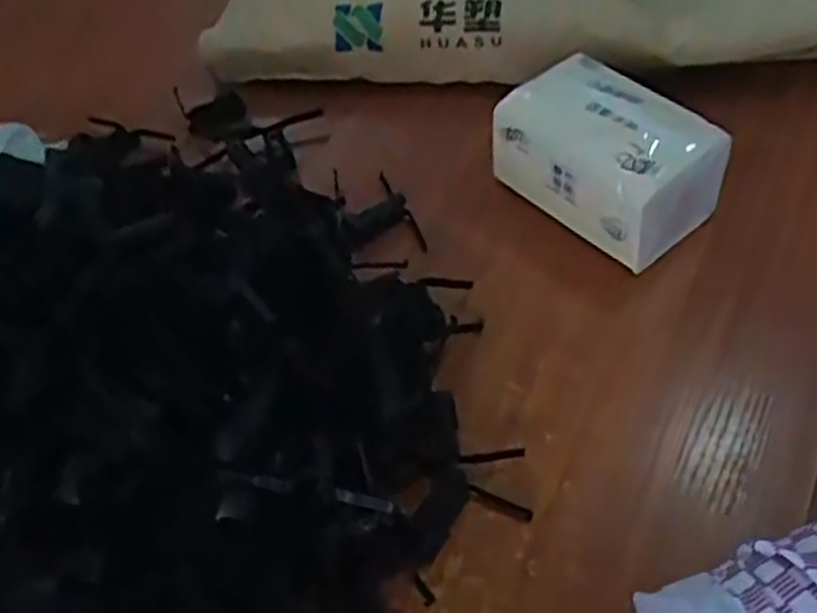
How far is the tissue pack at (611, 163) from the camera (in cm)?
55.4
